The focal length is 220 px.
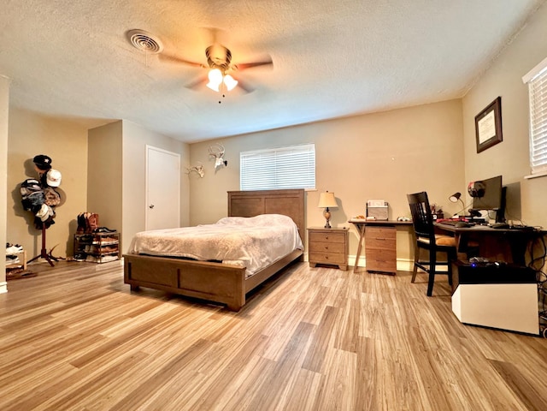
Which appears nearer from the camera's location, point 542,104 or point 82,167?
point 542,104

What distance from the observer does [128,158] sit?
3.99 m

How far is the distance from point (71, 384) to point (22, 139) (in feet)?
14.4

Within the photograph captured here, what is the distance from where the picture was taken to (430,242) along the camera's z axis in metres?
2.29

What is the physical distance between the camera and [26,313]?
1.94m

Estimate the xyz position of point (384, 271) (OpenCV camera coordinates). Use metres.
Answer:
(1.57, 0.94, 3.10)

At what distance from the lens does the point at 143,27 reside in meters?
1.89

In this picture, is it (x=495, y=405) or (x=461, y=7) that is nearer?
(x=495, y=405)

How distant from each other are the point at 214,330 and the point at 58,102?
4.01 m

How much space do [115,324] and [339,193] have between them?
11.1 feet

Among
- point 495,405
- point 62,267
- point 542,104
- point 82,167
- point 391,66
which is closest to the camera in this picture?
point 495,405

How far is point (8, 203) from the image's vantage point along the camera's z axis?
345 cm

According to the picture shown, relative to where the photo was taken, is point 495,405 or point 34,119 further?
point 34,119

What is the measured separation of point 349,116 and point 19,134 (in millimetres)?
5443

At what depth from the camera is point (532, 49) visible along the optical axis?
187 cm

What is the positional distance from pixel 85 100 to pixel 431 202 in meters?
5.31

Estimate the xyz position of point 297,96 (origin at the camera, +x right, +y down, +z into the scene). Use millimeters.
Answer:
(331, -1536, 3072)

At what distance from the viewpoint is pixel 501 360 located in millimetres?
1324

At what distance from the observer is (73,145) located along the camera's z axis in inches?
165

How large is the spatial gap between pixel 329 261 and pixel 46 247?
492 cm

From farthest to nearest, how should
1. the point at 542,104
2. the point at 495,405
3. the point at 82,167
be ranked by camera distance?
the point at 82,167 > the point at 542,104 > the point at 495,405

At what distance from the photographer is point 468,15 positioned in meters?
1.79

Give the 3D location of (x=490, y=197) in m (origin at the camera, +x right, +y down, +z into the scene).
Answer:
(2.23, -0.08, 2.25)
